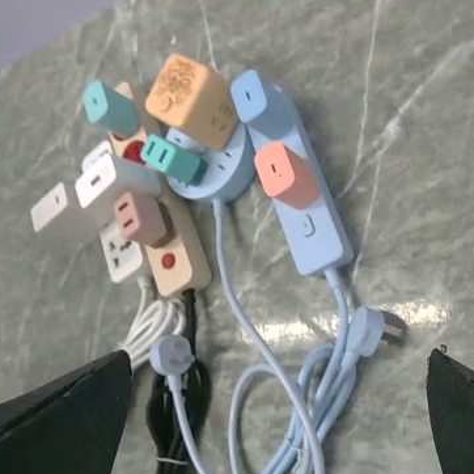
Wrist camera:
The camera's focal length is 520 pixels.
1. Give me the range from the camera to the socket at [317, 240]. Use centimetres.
Roughly 41.8 cm
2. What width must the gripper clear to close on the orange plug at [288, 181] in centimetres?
Roughly 5.9 cm
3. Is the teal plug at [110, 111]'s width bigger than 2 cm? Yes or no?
Yes
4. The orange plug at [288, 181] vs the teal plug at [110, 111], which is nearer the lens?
The orange plug
